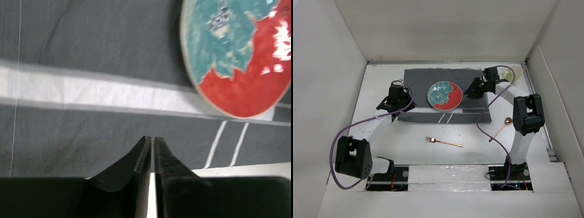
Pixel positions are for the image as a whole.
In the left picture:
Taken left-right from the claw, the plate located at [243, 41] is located 11.8 cm right.
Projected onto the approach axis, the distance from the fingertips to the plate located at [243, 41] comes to 18.2 cm.
